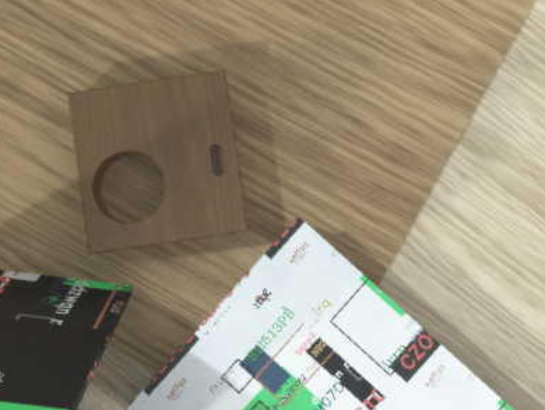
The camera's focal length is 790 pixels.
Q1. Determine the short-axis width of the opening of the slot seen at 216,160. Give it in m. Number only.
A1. 0.005

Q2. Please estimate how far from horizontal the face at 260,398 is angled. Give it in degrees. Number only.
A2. 0

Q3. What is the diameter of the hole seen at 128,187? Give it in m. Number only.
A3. 0.033

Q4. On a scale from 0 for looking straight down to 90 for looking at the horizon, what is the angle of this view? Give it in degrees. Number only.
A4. 2

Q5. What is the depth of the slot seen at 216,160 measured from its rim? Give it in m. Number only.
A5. 0.004

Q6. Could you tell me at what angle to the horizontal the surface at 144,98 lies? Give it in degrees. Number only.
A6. 0

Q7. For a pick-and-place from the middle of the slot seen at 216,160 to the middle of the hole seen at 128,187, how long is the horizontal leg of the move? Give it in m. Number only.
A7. 0.041

